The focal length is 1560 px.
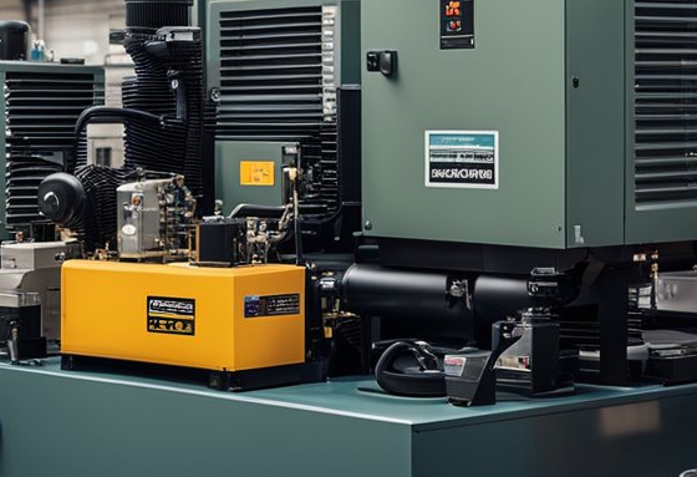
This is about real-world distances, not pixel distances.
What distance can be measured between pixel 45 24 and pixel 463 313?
724 inches

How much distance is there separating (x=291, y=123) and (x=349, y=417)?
1.26 m

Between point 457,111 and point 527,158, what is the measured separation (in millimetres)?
243

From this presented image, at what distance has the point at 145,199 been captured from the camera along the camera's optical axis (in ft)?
14.2

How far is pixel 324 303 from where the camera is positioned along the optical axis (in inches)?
173

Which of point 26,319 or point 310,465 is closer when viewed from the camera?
point 310,465

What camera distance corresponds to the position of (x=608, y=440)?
4.13 m

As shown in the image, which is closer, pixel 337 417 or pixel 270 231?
pixel 337 417

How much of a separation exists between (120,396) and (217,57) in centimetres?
120

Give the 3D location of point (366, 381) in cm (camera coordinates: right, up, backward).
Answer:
(5, -39, -426)

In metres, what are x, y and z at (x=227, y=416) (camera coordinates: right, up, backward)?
(-0.31, -0.45, -3.98)

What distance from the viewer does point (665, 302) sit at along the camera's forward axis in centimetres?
517

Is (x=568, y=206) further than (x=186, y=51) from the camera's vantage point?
No

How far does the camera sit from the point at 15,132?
5684 mm

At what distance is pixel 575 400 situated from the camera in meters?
4.03

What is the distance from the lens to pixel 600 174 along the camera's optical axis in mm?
4005

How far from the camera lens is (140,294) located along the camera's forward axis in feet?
13.8

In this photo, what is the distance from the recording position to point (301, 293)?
13.8ft

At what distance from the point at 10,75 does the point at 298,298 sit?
1988 mm

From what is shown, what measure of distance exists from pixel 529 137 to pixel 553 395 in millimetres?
660

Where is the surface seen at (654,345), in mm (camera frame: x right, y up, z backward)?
(856, -299, -4505)
